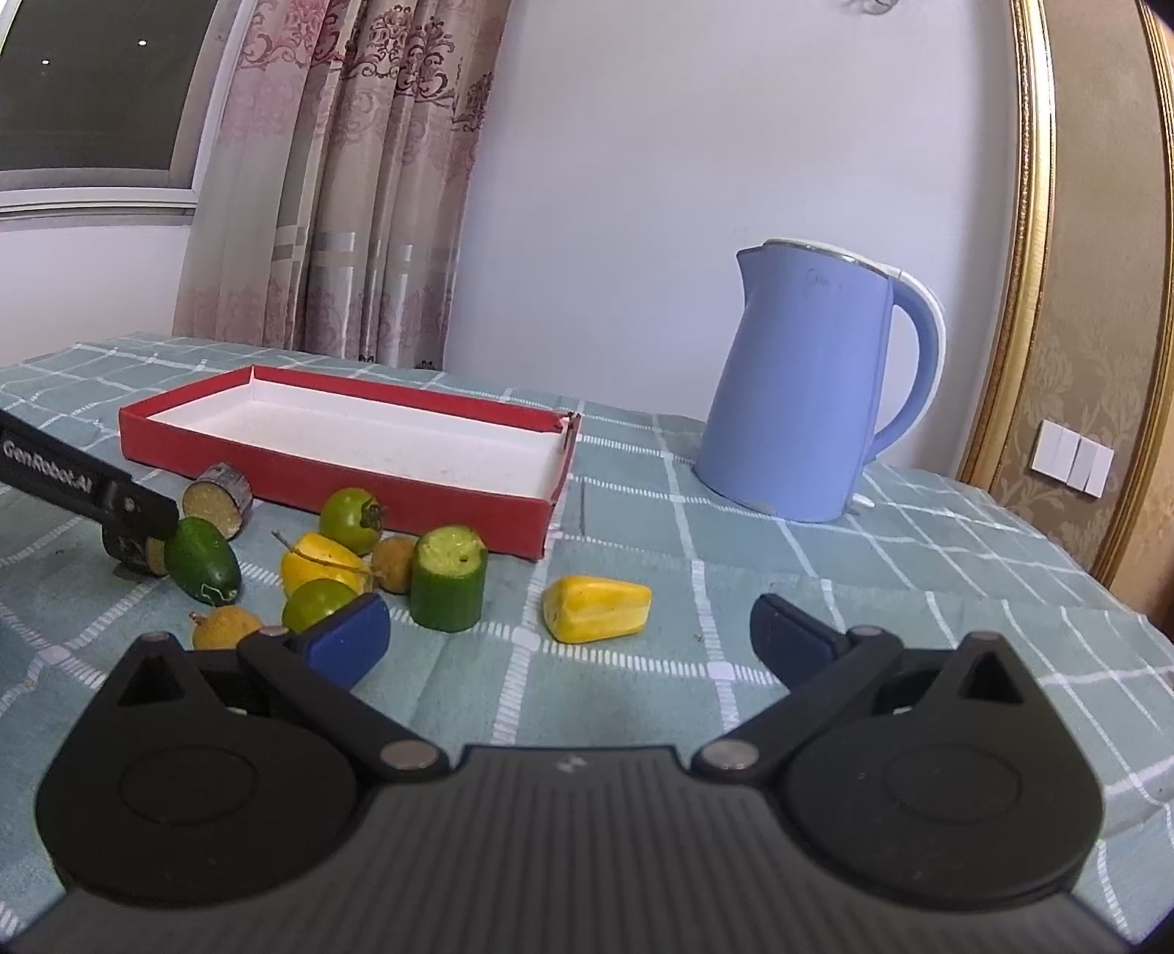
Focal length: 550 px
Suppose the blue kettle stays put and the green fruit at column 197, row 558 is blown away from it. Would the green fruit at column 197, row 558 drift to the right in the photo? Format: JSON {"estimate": "no"}
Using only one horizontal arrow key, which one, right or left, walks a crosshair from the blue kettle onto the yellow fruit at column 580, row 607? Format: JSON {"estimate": "left"}
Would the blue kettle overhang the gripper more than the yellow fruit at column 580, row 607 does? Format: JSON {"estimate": "yes"}
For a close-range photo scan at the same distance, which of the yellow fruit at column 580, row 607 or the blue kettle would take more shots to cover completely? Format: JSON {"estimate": "the blue kettle"}
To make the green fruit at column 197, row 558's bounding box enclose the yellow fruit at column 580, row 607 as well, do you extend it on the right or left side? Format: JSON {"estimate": "right"}
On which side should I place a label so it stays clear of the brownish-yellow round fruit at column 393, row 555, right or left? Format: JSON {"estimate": "right"}
